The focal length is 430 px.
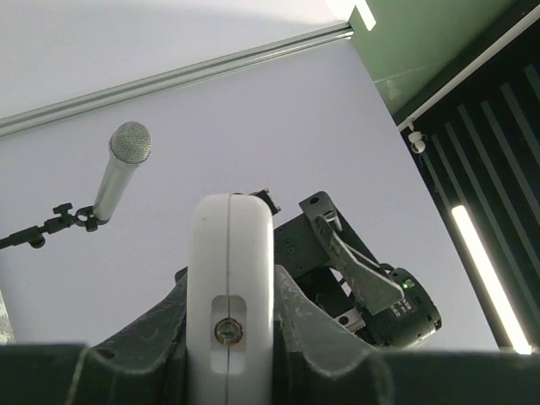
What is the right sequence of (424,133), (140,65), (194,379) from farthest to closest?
1. (424,133)
2. (140,65)
3. (194,379)

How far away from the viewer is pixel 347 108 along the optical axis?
41.33 inches

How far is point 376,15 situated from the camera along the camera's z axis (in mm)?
2038

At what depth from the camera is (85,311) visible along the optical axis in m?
0.83

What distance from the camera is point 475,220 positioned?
2.86 m

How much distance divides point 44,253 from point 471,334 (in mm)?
942

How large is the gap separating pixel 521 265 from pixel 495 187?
494mm

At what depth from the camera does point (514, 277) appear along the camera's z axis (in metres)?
2.74

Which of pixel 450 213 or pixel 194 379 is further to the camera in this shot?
pixel 450 213

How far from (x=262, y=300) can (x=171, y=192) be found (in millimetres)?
875

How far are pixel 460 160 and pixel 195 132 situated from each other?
237.9 centimetres

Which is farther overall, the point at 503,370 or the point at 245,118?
the point at 245,118

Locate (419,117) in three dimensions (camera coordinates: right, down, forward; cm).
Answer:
(95.6, -54.2, 282.6)

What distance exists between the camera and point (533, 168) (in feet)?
8.41

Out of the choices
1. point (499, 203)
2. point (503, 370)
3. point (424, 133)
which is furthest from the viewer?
point (424, 133)

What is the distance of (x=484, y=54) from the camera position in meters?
2.43

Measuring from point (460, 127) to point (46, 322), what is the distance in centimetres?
277.7

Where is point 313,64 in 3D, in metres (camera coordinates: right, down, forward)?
(0.105, -0.337, 1.063)

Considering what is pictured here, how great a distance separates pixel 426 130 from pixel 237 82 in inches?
87.65

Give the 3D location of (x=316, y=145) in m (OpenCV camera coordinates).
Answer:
(0.107, -0.132, 1.014)

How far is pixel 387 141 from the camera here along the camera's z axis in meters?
1.05

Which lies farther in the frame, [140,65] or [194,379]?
[140,65]

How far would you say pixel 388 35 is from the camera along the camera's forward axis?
2233mm
